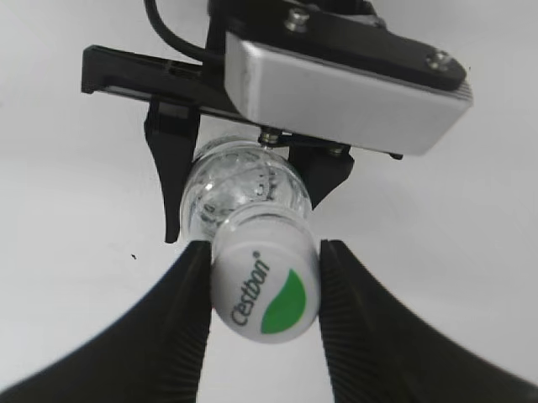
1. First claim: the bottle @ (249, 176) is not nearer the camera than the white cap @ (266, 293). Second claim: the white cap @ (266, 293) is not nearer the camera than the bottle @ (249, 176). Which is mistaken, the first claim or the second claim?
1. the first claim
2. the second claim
2. the second claim
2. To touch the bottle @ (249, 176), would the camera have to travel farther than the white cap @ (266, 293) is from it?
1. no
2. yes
2. yes
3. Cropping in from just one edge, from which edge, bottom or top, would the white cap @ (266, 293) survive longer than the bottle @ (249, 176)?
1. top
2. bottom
1. top
